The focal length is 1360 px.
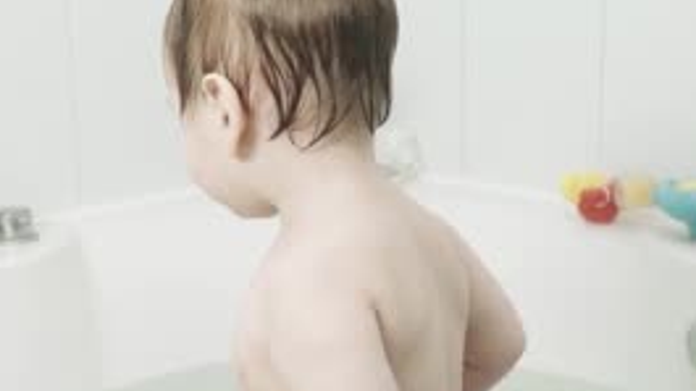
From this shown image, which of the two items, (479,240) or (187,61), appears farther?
(479,240)

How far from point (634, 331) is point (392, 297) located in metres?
0.86

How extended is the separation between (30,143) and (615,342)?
0.83 metres

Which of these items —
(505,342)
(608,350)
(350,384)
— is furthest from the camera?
(608,350)

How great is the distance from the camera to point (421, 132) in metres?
2.17

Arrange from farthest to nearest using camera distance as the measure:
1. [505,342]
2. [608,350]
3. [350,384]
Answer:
1. [608,350]
2. [505,342]
3. [350,384]

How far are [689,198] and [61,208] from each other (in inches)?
34.1

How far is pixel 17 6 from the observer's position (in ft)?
6.07

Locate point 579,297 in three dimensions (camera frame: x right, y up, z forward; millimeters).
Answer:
(301, -133, 1759)

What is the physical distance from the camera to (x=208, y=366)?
1883mm

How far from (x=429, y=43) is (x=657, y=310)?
2.12 ft

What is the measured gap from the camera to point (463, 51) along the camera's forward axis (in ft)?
6.84

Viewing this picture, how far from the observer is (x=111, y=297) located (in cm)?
183

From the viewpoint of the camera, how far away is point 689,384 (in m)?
1.64

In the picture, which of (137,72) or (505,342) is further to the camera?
(137,72)

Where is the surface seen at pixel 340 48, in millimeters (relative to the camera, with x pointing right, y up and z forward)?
(-5, 98, 918)

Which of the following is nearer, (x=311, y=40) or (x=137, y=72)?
(x=311, y=40)

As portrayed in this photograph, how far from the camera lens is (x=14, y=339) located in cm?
169

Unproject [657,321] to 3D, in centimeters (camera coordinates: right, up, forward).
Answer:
(39, -16, 168)

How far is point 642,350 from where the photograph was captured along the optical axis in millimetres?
1687

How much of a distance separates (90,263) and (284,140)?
941 millimetres

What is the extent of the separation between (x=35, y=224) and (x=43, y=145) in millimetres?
113

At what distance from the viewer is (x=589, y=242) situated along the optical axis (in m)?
1.76
